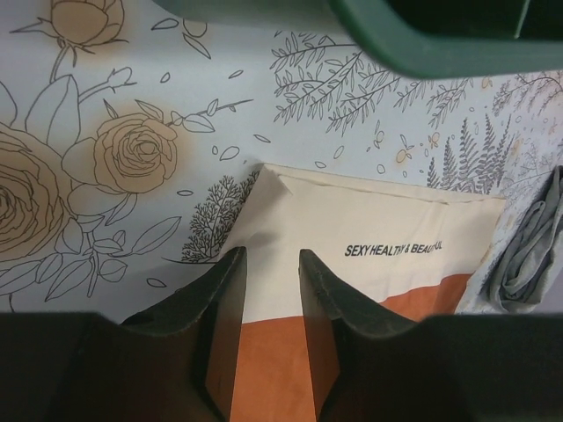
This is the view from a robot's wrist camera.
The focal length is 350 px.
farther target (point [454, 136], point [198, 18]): point [454, 136]
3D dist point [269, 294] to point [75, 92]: 4.7 inches
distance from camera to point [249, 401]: 7.6 inches
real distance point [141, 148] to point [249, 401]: 6.1 inches
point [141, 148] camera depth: 4.3 inches
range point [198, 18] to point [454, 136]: 7.4 inches
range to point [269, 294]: 6.8 inches
